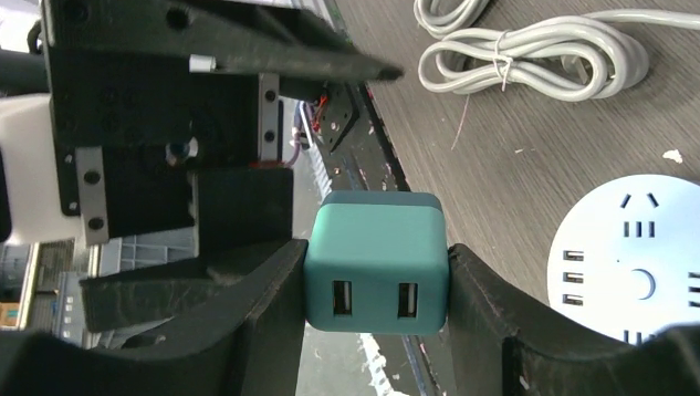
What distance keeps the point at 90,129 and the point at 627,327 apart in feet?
0.828

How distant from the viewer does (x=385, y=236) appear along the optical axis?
0.136m

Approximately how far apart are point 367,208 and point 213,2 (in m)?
0.108

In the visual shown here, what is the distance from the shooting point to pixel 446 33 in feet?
1.258

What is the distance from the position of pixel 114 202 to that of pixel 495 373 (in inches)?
7.27

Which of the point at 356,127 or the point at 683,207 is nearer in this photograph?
the point at 683,207

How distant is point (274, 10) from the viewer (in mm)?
206

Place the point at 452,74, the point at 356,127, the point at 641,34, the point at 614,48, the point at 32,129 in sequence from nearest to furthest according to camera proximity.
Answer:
the point at 32,129 → the point at 614,48 → the point at 641,34 → the point at 452,74 → the point at 356,127

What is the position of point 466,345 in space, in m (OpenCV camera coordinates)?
(0.027, 0.034, 0.108)

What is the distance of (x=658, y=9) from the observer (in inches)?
9.86

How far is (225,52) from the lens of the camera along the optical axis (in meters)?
0.173

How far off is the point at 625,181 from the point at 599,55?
0.067 meters

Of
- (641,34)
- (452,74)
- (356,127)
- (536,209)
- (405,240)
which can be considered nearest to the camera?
(405,240)

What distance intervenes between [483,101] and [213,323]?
1.065 feet

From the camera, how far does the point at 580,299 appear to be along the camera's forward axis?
24.7cm

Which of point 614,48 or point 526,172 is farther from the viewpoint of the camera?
point 526,172

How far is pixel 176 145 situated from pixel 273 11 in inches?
2.85

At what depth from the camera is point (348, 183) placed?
0.536 meters

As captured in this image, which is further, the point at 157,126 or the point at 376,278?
the point at 157,126

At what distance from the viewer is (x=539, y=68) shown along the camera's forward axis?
11.19 inches

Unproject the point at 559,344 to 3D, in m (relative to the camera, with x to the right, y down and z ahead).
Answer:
(0.030, 0.021, 0.067)

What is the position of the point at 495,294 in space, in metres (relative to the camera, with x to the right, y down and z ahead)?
(0.030, 0.020, 0.096)

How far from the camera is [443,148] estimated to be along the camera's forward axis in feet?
1.320
